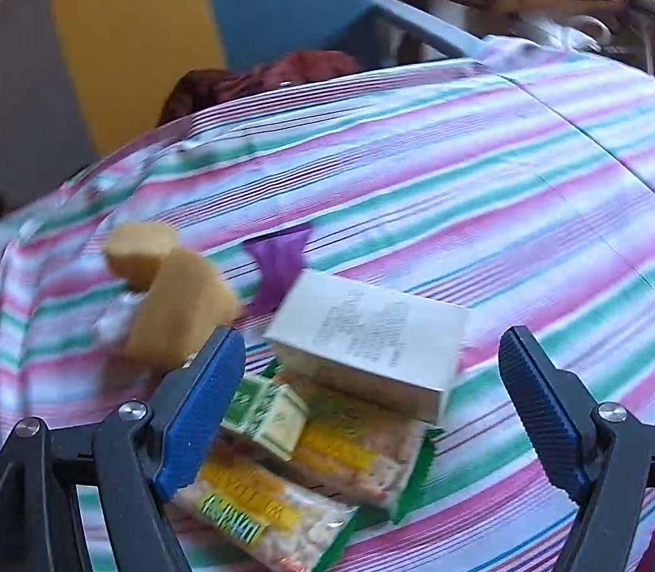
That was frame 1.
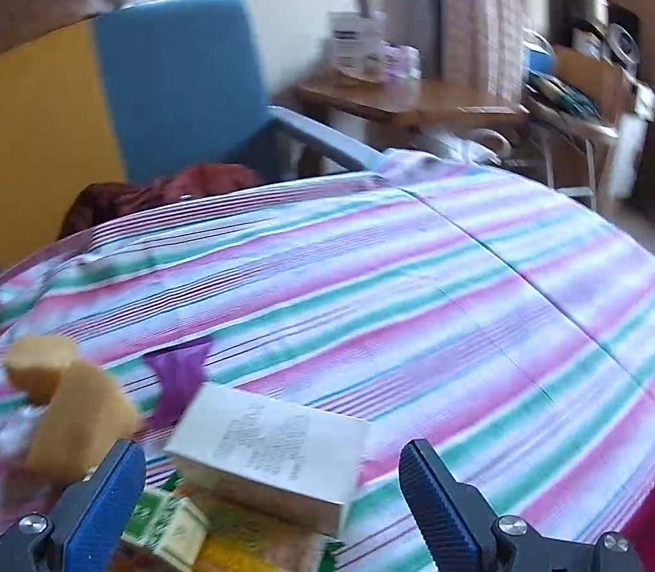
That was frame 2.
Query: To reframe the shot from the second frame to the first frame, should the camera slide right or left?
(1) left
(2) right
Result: 1
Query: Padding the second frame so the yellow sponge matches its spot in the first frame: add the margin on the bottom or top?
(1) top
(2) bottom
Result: 2
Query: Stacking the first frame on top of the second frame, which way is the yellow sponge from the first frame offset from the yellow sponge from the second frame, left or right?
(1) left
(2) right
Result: 2
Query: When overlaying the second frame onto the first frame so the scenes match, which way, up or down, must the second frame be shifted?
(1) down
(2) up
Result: 2
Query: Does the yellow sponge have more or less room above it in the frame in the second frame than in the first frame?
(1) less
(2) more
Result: 2
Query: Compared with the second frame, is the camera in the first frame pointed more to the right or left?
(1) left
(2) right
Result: 1
